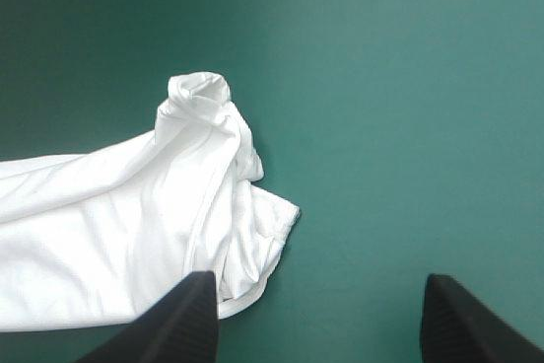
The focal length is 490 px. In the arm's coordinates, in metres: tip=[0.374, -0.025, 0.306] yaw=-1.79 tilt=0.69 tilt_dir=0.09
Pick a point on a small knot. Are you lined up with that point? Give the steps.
Small knot: pixel (203, 95)
Where the gripper would land if lowered vertically: (392, 318)
Offset right in the picture ≈ -0.126 m
Offset up in the picture ≈ 0.150 m
Picture right, in the arm's axes = (cos(yaw), sin(yaw)) = (cos(-1.79), sin(-1.79)) = (-0.217, -0.976)
Picture up, in the arm's axes = (-sin(yaw), cos(yaw)) = (0.976, -0.217)
Move = offset right × picture right + offset up × picture up = -0.126 × (-0.217, -0.976) + 0.150 × (0.976, -0.217) = (0.174, 0.090) m
New position = tip + move = (0.374, -0.025) + (0.174, 0.090) = (0.548, 0.065) m
Distance to move = √(0.174² + 0.090²) = 0.196 m
Lined up (within 0.02 m)? 0.196 ≥ 0.02, so no
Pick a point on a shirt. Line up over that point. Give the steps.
Shirt: pixel (118, 231)
Where the gripper would land if lowered vertically: (392, 318)
Offset right in the picture ≈ -0.209 m
Offset up in the picture ≈ 0.062 m
Picture right, in the arm's axes = (cos(yaw), sin(yaw)) = (cos(-1.79), sin(-1.79)) = (-0.217, -0.976)
Picture up, in the arm's axes = (-sin(yaw), cos(yaw)) = (0.976, -0.217)
Move = offset right × picture right + offset up × picture up = -0.209 × (-0.217, -0.976) + 0.062 × (0.976, -0.217) = (0.106, 0.191) m
New position = tip + move = (0.374, -0.025) + (0.106, 0.191) = (0.480, 0.166) m
Distance to move = √(0.106² + 0.191²) = 0.218 m
Lined up before moving (within 0.02 m)? 0.218 ≥ 0.02, so no
